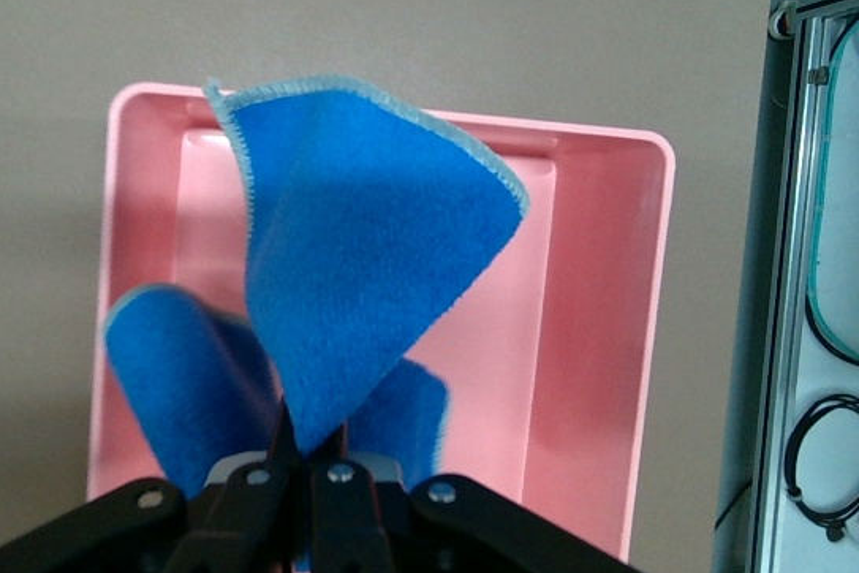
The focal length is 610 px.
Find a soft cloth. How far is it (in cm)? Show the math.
Location: (382, 209)
Edge pixels: (247, 271), (521, 219)
Span in the image = sqrt((521 - 247)^2 + (271 - 219)^2) = 279 px
Real span ≈ 6.7 cm
Distance = focal length * real span / span in the image = 610 * 6.7 / 279 = 14.6 cm
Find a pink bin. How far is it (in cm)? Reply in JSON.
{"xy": [540, 355], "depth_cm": 36.9}
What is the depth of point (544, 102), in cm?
36.3
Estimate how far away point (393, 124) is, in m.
0.153
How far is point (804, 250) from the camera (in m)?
1.059
